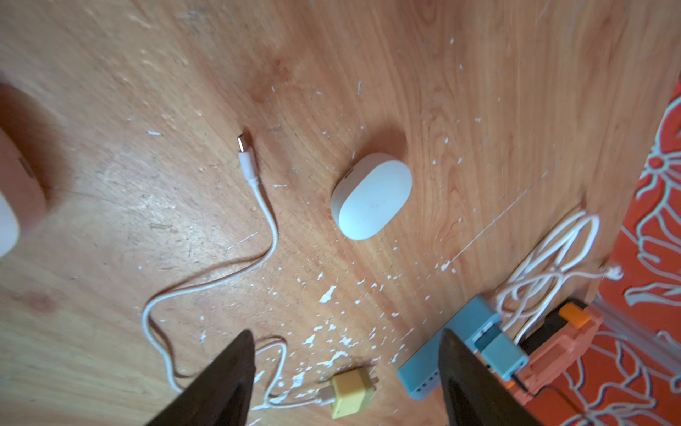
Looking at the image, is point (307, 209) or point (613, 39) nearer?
point (307, 209)

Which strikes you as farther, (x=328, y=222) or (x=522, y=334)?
(x=522, y=334)

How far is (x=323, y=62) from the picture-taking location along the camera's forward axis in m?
0.13

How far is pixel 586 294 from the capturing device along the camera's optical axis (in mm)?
573

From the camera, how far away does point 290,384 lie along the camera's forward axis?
252 mm

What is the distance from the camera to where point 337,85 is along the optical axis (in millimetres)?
140

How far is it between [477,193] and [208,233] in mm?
236

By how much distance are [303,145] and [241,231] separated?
0.07 m

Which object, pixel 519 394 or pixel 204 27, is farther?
pixel 519 394

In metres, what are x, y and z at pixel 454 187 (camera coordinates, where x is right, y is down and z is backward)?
(0.101, -0.016, -0.220)

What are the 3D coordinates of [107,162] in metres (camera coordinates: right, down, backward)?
(-0.114, -0.020, -0.114)

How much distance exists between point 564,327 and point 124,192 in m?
0.71

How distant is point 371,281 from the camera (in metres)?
0.23

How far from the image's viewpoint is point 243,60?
0.387 ft

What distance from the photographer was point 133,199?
0.12 metres

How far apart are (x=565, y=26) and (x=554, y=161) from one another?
5.10 inches

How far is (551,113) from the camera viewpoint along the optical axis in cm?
22.9
